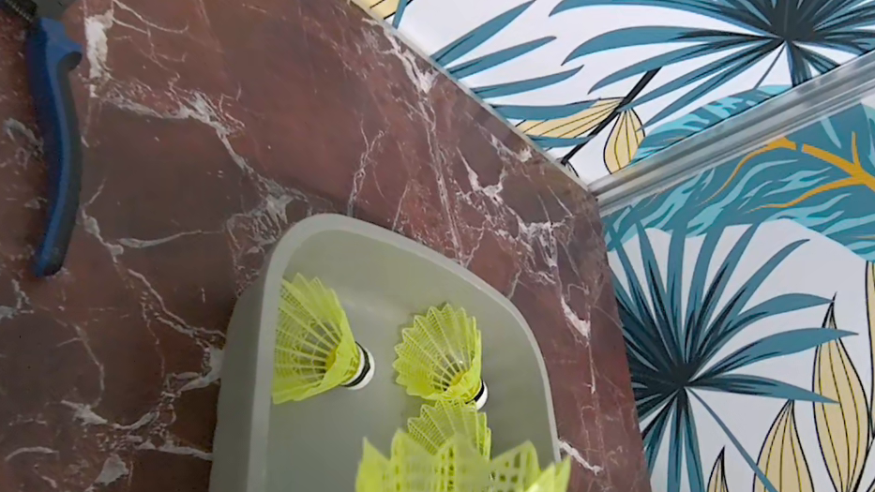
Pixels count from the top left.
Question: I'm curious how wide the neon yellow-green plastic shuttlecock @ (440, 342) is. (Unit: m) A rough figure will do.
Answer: about 0.06 meters

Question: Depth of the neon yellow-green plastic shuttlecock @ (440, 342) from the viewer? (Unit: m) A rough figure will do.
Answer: about 0.44 meters

